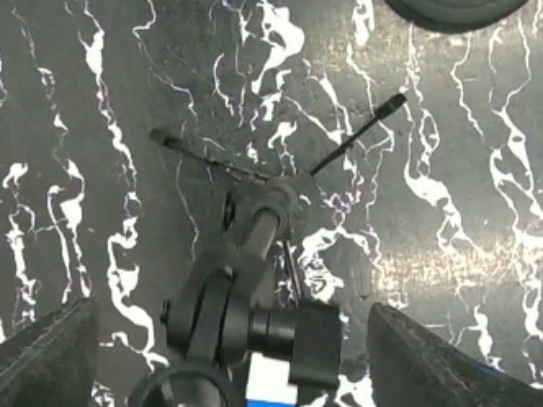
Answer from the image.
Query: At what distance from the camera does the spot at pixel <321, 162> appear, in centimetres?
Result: Maybe 43.2 centimetres.
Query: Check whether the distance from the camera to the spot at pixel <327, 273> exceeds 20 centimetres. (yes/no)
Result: yes
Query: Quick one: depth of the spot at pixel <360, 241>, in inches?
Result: Depth: 17.3 inches.
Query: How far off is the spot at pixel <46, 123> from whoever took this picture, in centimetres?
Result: The spot at pixel <46, 123> sits about 44.1 centimetres away.
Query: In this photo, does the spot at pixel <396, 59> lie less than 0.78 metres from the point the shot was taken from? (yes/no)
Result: yes
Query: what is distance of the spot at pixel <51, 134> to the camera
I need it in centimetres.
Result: About 44.2 centimetres.
